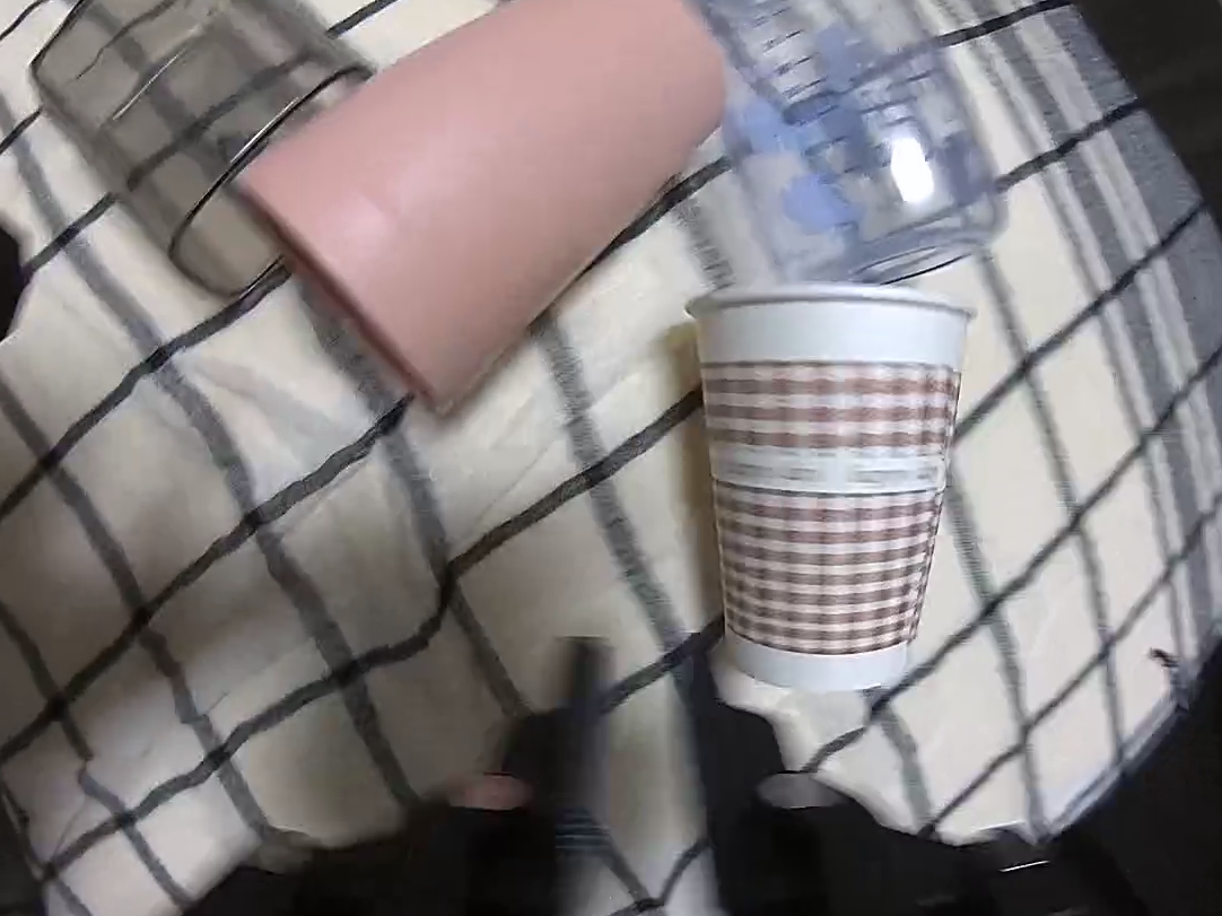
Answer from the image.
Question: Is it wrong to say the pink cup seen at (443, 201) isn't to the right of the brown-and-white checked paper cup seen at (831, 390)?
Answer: No.

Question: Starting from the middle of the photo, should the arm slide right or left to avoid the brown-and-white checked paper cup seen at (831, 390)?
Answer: Left.

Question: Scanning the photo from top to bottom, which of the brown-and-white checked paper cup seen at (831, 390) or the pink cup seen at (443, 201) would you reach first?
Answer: The pink cup.

